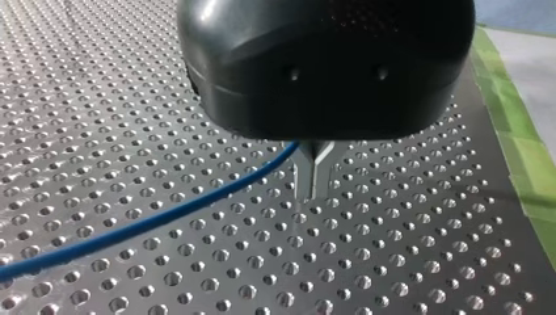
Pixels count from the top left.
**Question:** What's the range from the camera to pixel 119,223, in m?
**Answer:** 0.237 metres.

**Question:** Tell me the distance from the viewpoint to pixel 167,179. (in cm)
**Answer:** 27.1 centimetres.

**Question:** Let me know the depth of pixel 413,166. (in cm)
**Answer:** 30.9 centimetres.

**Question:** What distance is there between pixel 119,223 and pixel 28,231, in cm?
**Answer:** 5.0 centimetres.

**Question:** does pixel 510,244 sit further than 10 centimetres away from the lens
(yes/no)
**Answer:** Yes.

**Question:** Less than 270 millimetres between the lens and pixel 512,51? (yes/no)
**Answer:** No.

